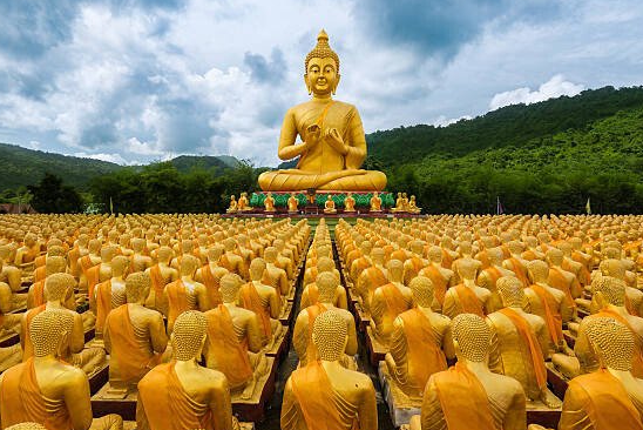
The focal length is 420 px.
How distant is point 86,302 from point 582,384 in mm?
7067

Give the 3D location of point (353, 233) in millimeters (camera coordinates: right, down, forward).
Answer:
(792, 448, 10411)

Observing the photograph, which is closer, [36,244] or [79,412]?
[79,412]

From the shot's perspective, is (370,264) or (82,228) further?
(82,228)

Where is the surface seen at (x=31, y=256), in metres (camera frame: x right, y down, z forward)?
(-5.79, 0.83, 8.25)

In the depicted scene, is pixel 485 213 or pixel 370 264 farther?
pixel 485 213

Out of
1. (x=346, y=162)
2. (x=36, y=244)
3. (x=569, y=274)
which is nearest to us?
(x=569, y=274)

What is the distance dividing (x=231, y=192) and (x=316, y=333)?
34035mm

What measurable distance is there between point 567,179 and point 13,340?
3712 centimetres

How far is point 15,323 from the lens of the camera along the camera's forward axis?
5080 millimetres

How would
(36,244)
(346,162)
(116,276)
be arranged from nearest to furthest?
(116,276)
(36,244)
(346,162)

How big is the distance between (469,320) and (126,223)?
548 inches

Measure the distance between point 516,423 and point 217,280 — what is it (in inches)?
163

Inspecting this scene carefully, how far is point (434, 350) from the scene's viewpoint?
3.45m

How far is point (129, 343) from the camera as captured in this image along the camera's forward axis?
3.54 metres

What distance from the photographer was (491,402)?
2196mm

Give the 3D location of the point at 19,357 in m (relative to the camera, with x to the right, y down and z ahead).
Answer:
(-3.06, 1.44, 4.18)

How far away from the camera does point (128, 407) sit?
346cm

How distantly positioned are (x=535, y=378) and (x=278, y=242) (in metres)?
4.97

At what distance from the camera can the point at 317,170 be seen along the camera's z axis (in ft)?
71.1

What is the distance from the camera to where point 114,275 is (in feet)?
15.3

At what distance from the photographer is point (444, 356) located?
3478mm

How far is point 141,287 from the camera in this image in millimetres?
3569
